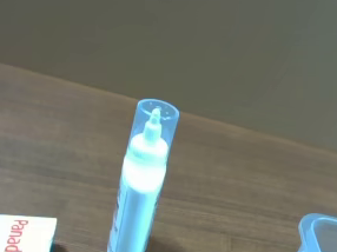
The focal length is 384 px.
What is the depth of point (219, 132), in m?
0.593
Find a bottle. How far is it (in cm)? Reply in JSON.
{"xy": [138, 190], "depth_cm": 26.2}
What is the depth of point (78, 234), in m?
0.329
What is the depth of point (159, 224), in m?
0.373
